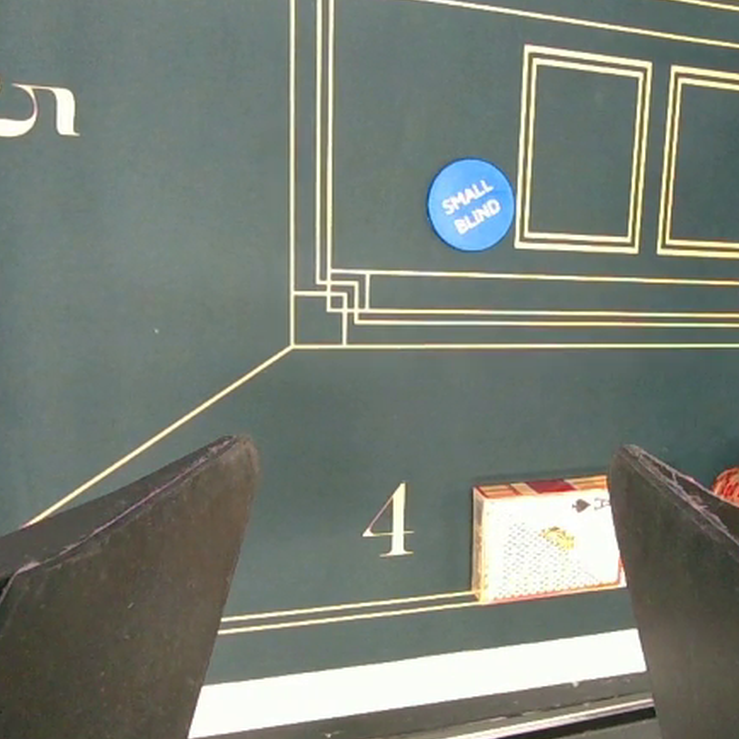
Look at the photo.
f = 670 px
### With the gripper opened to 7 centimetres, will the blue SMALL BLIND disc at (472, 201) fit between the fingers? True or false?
true

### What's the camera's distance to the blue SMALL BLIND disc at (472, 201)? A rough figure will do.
It's roughly 14 inches from the lens.

